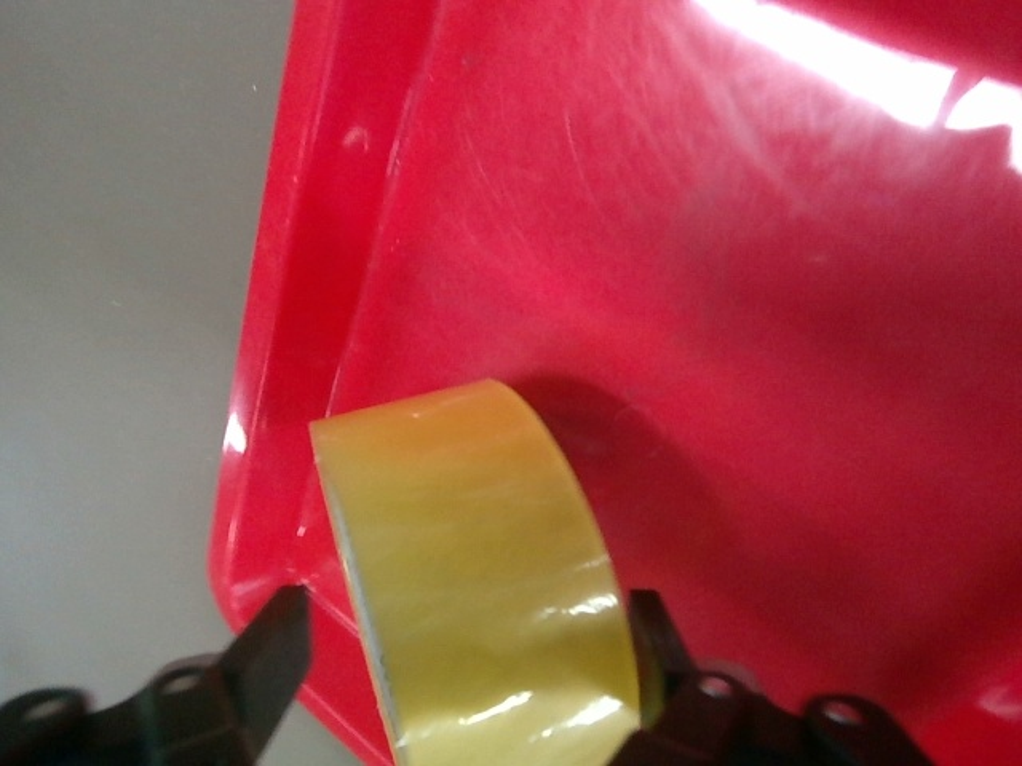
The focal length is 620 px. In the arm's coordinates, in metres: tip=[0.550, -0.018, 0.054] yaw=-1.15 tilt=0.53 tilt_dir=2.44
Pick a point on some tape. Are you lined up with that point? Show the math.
Tape: at (479, 543)
Going straight down, the gripper lands at: (474, 610)
Error right in the picture ≈ 0.010 m
Error up in the picture ≈ 0.033 m
Picture right, in the arm's axes = (cos(yaw), sin(yaw)) = (cos(-1.15), sin(-1.15)) = (0.408, -0.913)
Picture up, in the arm's axes = (-sin(yaw), cos(yaw)) = (0.913, 0.408)
Move = error right × picture right + error up × picture up = 0.010 × (0.408, -0.913) + 0.033 × (0.913, 0.408) = (0.034, 0.004) m
New position = tip + move = (0.550, -0.018) + (0.034, 0.004) = (0.584, -0.014) m
Distance to move = √(0.034² + 0.004²) = 0.034 m
Lined up (within 0.02 m)? 0.034 ≥ 0.02, so no
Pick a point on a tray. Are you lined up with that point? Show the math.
Tray: at (719, 319)
Going straight down, the gripper lands at: (474, 610)
Error right in the picture ≈ 0.047 m
Error up in the picture ≈ 0.073 m
Picture right, in the arm's axes = (cos(yaw), sin(yaw)) = (cos(-1.15), sin(-1.15)) = (0.408, -0.913)
Picture up, in the arm's axes = (-sin(yaw), cos(yaw)) = (0.913, 0.408)
Move = error right × picture right + error up × picture up = 0.047 × (0.408, -0.913) + 0.073 × (0.913, 0.408) = (0.086, -0.013) m
New position = tip + move = (0.550, -0.018) + (0.086, -0.013) = (0.636, -0.031) m
Distance to move = √(0.086² + (-0.013)²) = 0.087 m
Lined up (within 0.02 m)? 0.087 ≥ 0.02, so no
